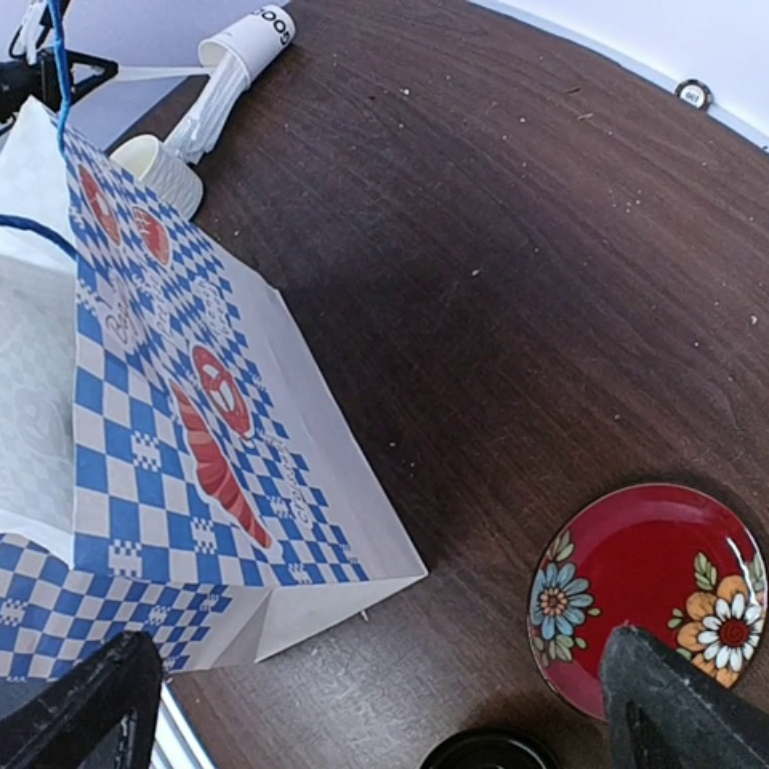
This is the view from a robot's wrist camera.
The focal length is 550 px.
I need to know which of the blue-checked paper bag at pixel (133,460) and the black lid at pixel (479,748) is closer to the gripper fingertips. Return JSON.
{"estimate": "blue-checked paper bag"}
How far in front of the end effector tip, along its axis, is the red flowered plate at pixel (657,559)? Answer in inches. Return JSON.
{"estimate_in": 6.6}
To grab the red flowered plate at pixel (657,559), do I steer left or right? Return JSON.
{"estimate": "right"}
